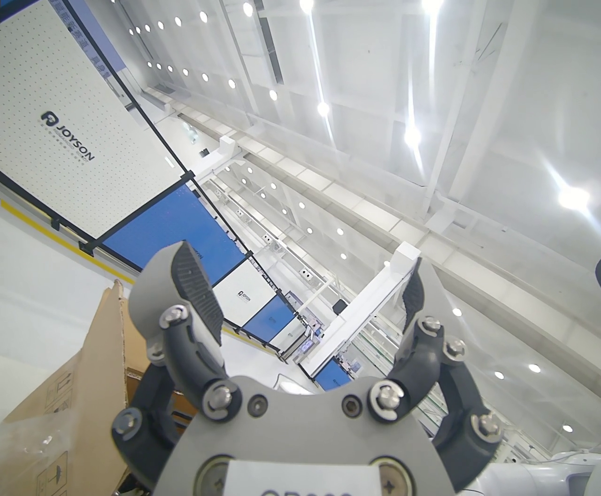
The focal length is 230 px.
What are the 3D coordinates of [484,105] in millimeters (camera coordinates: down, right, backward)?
(-3683, 4582, -5437)

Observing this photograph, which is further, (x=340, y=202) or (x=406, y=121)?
(x=340, y=202)

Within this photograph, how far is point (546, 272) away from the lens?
259.08 inches

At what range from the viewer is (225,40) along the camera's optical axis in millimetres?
9505

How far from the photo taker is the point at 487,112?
551.6 cm

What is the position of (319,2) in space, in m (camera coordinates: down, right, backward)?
(-7.822, 0.378, -6.619)

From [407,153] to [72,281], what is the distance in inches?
357.66

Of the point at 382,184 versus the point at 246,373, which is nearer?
the point at 246,373

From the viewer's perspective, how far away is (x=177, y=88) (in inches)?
566.96

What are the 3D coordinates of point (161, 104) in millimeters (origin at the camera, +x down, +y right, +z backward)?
(-9013, -9147, -13509)

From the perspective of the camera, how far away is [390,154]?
8.390 m

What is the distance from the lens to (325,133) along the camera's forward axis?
31.725ft

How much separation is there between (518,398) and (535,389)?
4.097 ft

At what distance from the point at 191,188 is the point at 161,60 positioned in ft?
58.181

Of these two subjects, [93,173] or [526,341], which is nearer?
[93,173]

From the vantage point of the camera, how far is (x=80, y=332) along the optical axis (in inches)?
49.04

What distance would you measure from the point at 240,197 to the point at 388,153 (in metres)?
8.445

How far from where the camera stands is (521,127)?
17.100ft

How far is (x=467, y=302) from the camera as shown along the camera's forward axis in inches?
317.31

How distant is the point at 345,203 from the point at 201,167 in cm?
805.7

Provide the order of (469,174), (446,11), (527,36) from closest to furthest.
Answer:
1. (527,36)
2. (446,11)
3. (469,174)

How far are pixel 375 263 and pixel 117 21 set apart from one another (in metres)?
19.645

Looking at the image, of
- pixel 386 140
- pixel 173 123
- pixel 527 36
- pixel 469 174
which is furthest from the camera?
pixel 173 123
